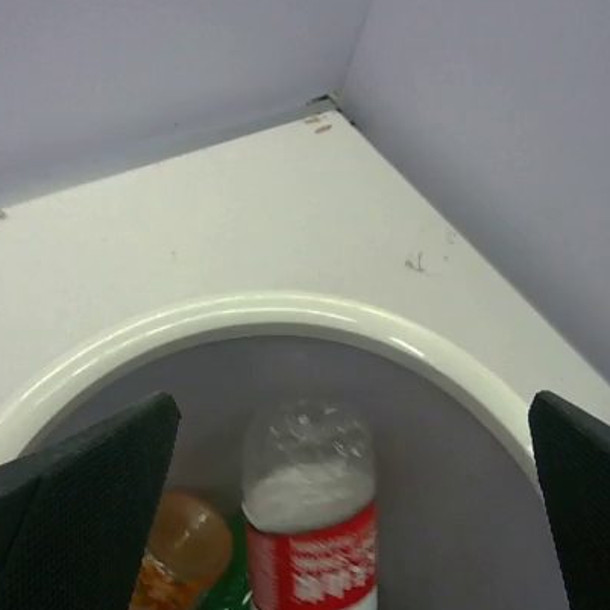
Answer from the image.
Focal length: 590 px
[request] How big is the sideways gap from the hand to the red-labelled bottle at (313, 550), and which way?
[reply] 0.022 meters to the left
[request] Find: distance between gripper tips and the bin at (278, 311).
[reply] around 0.124 meters
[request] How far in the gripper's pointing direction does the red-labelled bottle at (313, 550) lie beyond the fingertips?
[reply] around 0.029 meters
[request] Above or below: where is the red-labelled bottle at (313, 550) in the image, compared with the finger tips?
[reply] below
